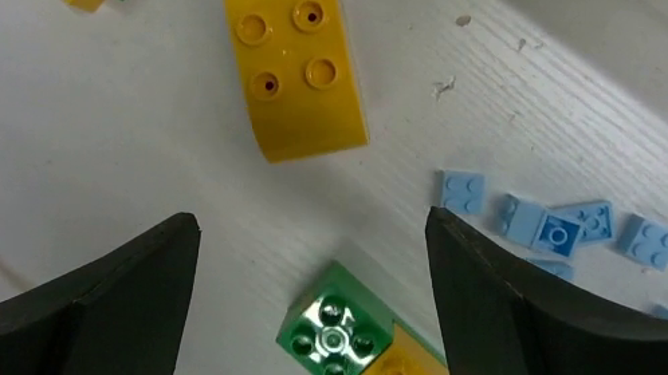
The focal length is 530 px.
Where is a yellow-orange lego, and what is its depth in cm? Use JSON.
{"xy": [283, 12], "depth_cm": 14.6}
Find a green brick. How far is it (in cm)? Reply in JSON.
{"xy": [337, 327], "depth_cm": 19.2}
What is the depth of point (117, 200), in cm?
22.5
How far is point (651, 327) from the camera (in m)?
0.068
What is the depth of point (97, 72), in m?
0.221
